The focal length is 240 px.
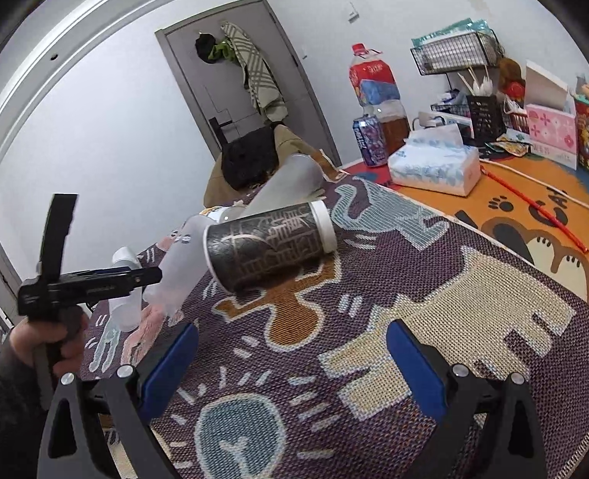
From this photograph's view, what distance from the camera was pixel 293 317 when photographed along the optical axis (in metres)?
0.218

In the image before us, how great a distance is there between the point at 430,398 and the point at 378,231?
232mm

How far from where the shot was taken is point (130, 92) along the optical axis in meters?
1.194

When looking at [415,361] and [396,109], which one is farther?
[396,109]

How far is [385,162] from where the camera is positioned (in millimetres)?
483

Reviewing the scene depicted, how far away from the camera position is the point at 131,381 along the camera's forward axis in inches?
2.23

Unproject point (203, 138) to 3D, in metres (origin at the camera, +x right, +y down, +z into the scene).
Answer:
(-0.665, -0.749, 1.539)

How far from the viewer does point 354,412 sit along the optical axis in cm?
12.0

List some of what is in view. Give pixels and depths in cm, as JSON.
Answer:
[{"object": "patterned cloth", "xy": [368, 375], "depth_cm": 14.1}]

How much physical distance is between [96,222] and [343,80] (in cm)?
212.2

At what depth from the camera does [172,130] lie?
1438mm

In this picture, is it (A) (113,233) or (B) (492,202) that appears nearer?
(B) (492,202)

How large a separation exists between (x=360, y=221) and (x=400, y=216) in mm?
58

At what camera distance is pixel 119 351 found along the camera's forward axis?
0.268 metres

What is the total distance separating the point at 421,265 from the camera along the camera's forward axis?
0.671ft

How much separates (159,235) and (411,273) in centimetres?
191.8

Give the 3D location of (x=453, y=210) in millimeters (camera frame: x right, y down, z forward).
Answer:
(213, -42, 264)

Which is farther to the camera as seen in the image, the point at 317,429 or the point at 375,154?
the point at 375,154
